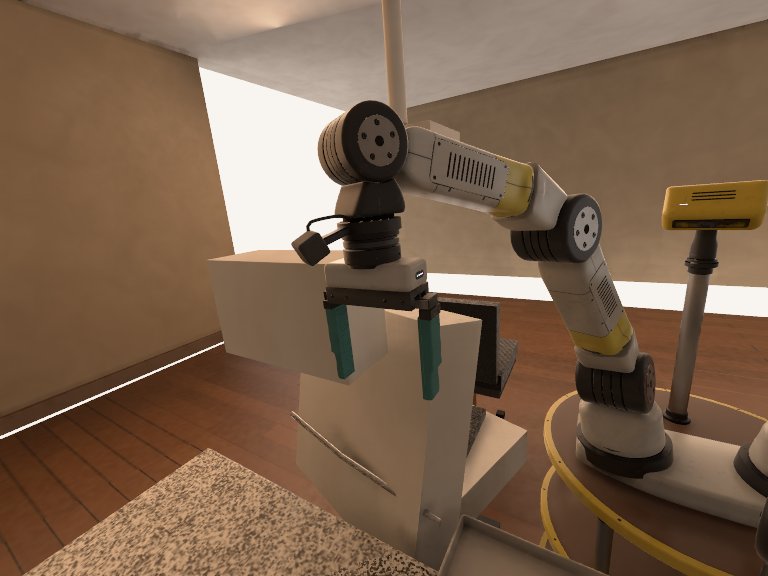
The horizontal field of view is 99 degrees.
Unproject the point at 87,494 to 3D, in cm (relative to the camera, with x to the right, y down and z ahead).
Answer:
(-171.2, 119.2, 190.0)

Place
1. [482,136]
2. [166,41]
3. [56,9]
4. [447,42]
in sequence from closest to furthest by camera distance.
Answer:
[56,9], [166,41], [447,42], [482,136]

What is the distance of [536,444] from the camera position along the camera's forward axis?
199.7 centimetres

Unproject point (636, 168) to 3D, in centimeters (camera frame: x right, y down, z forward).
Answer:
(362.7, -171.7, 472.7)

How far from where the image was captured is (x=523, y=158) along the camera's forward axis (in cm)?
542.7

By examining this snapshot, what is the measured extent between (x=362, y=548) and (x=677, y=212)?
0.969 meters

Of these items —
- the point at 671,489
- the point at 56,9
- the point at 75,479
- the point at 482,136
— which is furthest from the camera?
the point at 482,136

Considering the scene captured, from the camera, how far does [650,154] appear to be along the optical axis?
461.1 centimetres

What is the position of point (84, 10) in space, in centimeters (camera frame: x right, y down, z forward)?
(-241.9, -224.2, 265.8)

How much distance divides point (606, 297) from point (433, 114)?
6.314 m

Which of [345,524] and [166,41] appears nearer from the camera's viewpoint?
[345,524]

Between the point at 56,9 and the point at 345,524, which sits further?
the point at 56,9

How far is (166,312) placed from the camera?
3508mm

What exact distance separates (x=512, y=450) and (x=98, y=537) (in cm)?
120.0

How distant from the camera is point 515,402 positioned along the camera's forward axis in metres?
2.412

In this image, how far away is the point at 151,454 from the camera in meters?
2.183

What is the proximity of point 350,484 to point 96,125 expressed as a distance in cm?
374.6

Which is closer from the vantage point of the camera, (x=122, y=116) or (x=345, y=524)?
(x=345, y=524)

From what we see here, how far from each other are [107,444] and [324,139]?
3015 mm

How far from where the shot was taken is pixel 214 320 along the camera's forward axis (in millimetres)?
3974

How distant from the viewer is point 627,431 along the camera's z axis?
0.655 metres

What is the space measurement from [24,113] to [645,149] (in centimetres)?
680.9

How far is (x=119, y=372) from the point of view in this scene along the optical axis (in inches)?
123.66
